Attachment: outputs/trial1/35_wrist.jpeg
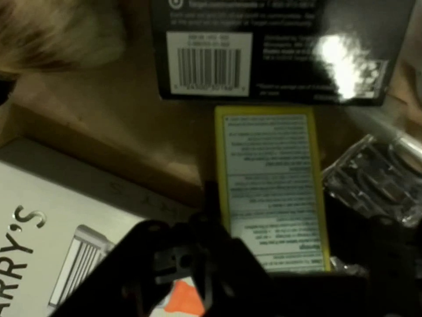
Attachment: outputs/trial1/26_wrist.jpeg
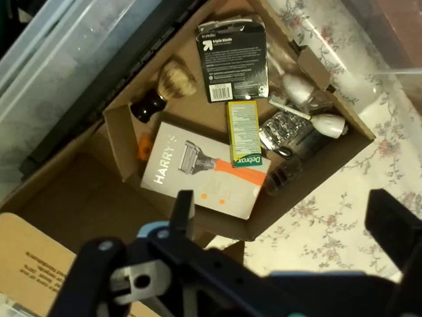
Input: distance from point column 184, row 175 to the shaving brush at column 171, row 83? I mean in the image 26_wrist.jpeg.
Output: about 146 millimetres
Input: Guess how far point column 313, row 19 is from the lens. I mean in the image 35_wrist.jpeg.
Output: about 122 millimetres
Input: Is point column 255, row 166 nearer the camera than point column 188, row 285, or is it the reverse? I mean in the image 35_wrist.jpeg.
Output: point column 255, row 166
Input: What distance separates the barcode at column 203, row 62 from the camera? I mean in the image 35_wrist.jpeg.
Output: about 134 millimetres
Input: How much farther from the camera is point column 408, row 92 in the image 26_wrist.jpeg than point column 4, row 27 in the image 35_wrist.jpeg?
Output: 393 millimetres
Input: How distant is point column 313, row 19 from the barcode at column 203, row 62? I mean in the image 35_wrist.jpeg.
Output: about 45 millimetres
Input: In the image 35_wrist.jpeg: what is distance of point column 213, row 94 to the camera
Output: about 142 millimetres
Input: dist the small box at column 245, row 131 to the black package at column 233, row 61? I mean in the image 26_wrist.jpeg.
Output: about 106 millimetres
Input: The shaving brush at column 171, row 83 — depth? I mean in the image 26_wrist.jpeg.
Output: about 479 millimetres
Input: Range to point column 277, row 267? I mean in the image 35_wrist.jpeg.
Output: about 141 millimetres
